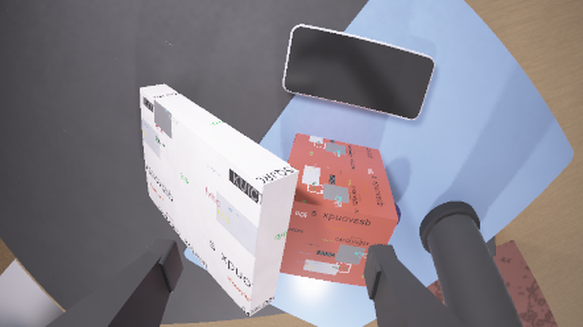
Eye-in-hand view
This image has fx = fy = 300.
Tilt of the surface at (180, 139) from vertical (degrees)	52
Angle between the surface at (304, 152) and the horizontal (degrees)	90
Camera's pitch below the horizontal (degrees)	60
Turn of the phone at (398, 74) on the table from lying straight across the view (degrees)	10
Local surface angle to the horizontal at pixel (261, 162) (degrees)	90
